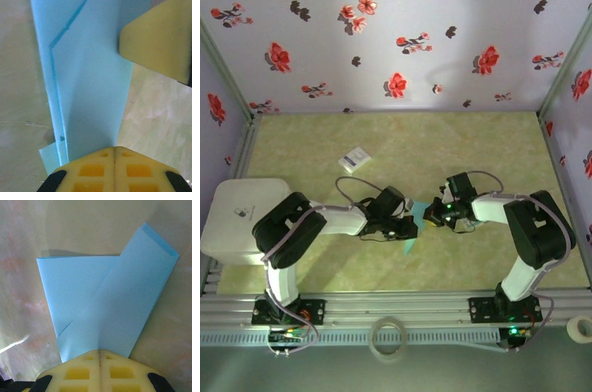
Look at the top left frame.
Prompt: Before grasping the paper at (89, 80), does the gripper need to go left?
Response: Yes

